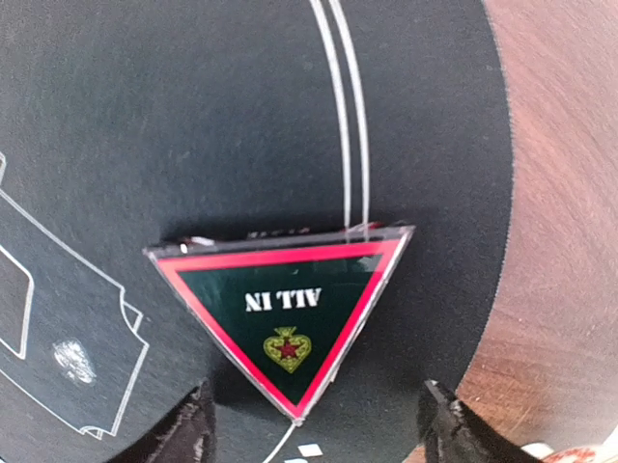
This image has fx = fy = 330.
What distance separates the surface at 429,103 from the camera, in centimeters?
8.1

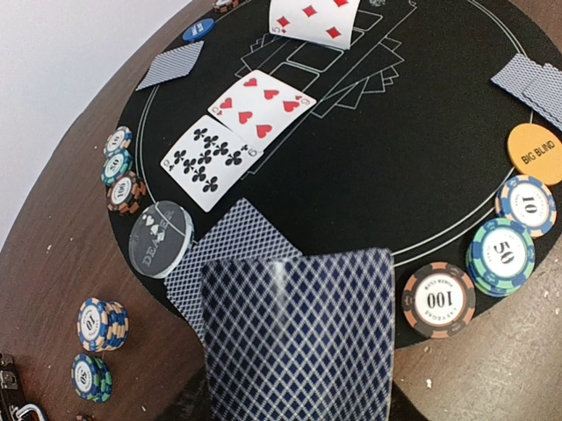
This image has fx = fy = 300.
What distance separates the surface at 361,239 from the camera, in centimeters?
16.9

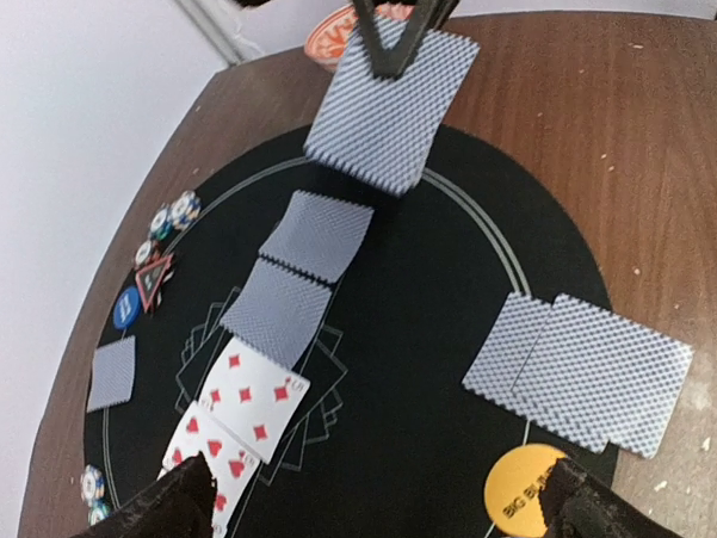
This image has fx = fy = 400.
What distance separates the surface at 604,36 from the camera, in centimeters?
27.9

